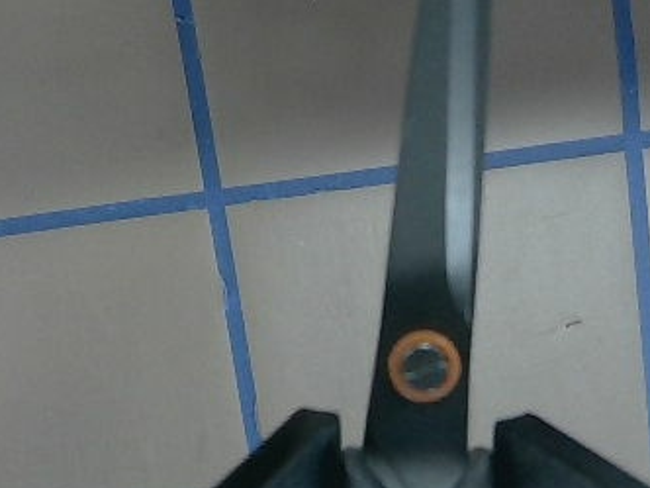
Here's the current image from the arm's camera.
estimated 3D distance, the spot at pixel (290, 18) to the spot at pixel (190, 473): 26.6 cm
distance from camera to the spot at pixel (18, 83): 49.4 cm
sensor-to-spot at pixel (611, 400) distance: 53.3 cm
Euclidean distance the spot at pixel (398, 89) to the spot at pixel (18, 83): 20.8 cm
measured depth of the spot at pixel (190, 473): 53.6 cm
